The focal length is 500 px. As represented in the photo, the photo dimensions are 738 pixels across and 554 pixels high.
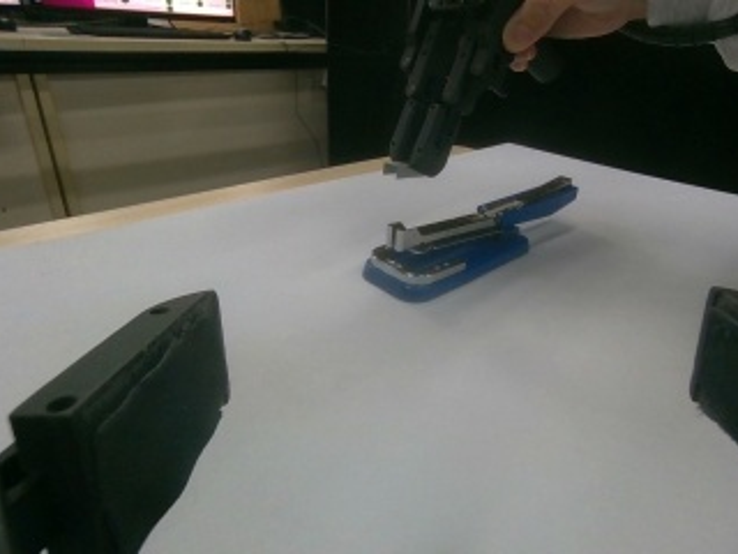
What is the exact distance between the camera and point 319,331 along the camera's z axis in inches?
11.17

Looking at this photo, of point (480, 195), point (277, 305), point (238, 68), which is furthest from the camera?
point (238, 68)

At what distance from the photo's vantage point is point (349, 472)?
19.7 cm

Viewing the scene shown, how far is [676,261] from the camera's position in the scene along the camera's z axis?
0.380 metres

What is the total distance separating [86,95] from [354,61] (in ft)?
2.446

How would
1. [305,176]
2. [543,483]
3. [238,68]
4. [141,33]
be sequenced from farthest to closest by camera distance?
[238,68], [141,33], [305,176], [543,483]

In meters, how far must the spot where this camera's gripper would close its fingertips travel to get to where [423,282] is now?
0.203

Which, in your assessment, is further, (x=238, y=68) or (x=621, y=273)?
(x=238, y=68)

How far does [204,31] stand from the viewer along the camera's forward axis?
61.88 inches

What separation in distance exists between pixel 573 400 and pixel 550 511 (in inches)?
2.67

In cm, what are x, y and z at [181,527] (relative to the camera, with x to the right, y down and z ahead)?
(-6.4, 8.6, 17.7)

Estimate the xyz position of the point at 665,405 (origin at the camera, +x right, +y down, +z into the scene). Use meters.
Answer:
(0.144, 0.063, 0.232)

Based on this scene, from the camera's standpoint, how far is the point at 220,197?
0.489 meters

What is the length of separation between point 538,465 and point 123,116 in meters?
1.605

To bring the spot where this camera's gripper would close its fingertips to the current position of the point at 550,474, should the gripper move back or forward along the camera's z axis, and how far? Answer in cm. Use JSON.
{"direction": "forward", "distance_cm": 8.4}

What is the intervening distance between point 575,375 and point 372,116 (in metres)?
1.383

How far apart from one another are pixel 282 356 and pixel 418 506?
0.109m

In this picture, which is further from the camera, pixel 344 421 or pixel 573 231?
pixel 573 231

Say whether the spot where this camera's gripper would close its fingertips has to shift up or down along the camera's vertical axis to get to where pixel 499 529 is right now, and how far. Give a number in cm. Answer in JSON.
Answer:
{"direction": "down", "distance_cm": 8.3}

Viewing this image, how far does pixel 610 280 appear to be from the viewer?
0.349 metres

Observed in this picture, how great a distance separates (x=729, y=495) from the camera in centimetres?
18.6

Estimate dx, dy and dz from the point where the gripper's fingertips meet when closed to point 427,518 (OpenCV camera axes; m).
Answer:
(0.003, 0.080, 0.067)

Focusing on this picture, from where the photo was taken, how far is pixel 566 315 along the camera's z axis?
0.999ft

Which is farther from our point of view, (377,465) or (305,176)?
(305,176)

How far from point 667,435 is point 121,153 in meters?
1.631

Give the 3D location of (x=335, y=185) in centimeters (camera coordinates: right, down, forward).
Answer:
(-3.3, -9.2, 50.8)

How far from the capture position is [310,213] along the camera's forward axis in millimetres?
440
